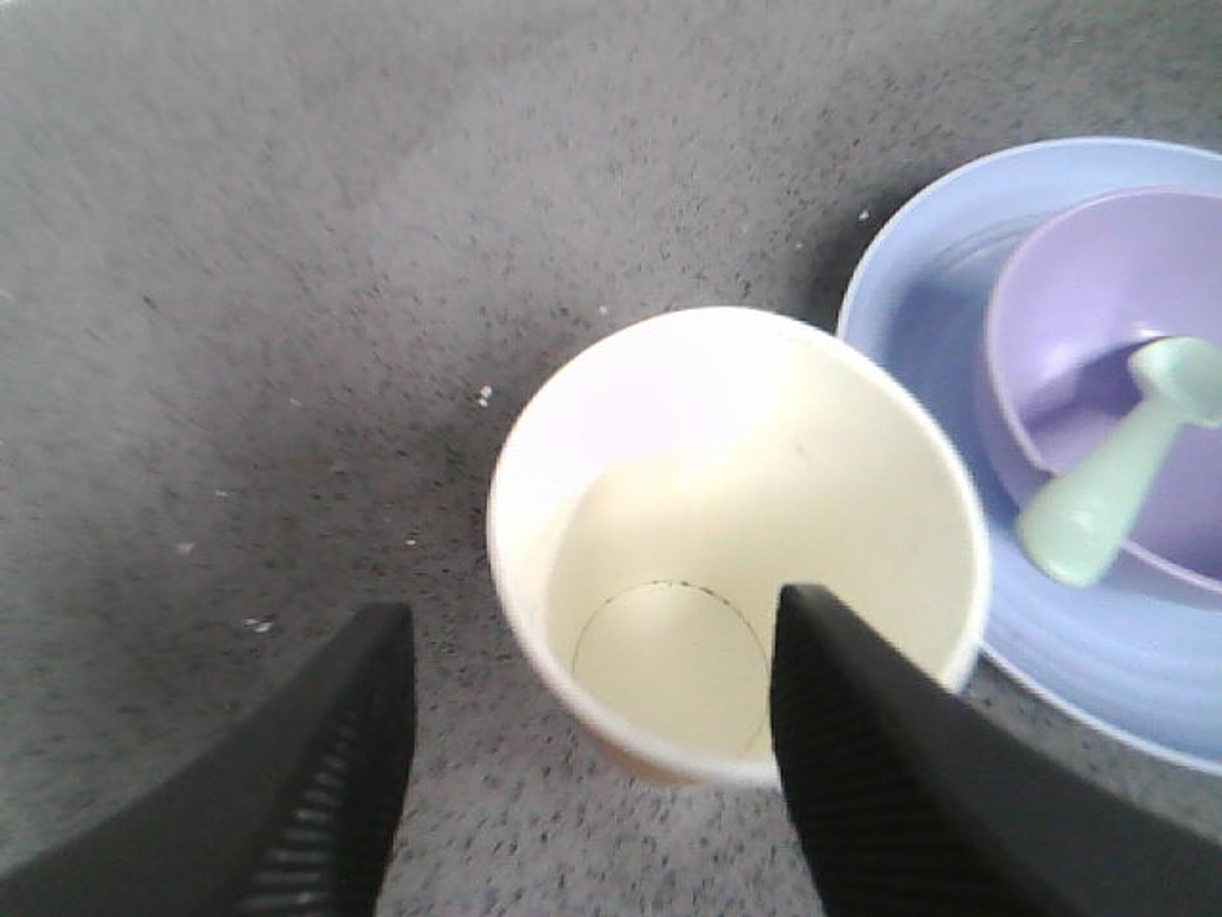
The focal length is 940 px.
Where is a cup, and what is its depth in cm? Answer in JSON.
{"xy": [718, 457], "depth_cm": 21.4}
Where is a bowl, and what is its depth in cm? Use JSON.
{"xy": [1121, 272], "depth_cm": 31.2}
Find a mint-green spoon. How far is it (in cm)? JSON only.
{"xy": [1075, 524], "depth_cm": 22.9}
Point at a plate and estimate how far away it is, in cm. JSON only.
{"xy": [1127, 660], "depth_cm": 27.7}
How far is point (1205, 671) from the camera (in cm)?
27.6
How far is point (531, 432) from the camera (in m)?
0.179
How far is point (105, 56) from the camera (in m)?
0.415
